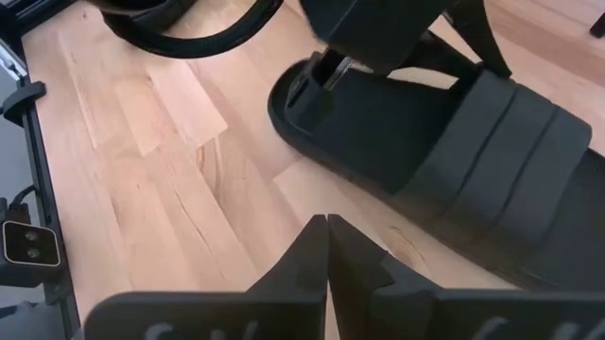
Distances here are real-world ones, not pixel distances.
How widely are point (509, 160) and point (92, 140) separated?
15.86 inches

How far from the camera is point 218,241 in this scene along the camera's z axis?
0.260 m

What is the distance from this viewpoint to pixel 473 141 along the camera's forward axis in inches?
6.97

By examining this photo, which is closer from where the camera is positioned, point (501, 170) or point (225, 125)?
point (501, 170)

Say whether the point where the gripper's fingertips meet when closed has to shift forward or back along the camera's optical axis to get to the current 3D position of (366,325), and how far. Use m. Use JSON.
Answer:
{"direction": "back", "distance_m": 0.046}

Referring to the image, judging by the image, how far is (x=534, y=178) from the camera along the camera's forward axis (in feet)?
0.573

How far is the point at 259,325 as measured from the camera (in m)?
0.036

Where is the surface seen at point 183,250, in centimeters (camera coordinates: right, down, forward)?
(-10.1, 6.7, 26.4)

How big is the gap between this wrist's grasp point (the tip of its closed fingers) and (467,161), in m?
0.110

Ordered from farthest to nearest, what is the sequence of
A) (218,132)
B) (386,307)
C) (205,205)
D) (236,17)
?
(236,17) → (218,132) → (205,205) → (386,307)

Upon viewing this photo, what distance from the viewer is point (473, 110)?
17.9 centimetres

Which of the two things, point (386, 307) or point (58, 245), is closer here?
point (386, 307)

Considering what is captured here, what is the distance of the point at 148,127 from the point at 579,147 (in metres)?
0.369

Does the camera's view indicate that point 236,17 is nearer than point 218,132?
No

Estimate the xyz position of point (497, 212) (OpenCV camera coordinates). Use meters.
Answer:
(0.111, 0.023, 0.173)

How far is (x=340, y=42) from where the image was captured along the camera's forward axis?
112 mm

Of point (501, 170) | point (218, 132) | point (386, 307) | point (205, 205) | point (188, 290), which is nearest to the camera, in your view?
point (386, 307)

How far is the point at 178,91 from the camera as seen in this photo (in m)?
0.351

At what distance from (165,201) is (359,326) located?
0.264 meters

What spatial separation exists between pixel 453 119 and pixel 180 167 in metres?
0.244

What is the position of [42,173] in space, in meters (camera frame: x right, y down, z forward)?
(-0.298, 0.001, 0.350)

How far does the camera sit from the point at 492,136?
177 mm

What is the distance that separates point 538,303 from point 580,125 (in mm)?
204

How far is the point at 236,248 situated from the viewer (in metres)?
0.253

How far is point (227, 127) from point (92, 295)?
19.3cm

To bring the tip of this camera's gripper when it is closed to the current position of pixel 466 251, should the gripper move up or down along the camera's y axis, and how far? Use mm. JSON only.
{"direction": "down", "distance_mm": 33}

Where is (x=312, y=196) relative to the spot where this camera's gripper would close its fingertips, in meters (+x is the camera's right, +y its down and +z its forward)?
(-0.002, 0.002, 0.147)
